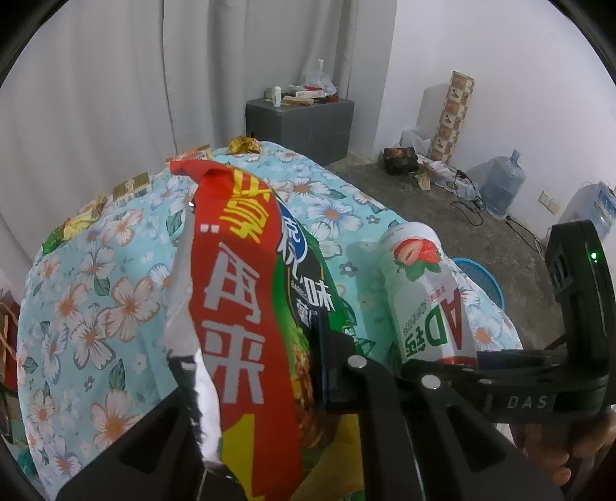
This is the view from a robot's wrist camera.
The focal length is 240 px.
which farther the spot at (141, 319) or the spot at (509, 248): the spot at (509, 248)
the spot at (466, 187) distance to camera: 50 in
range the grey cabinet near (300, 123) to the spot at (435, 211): 34 in
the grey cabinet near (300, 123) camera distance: 41 in
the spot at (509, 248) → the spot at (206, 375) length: 63 in
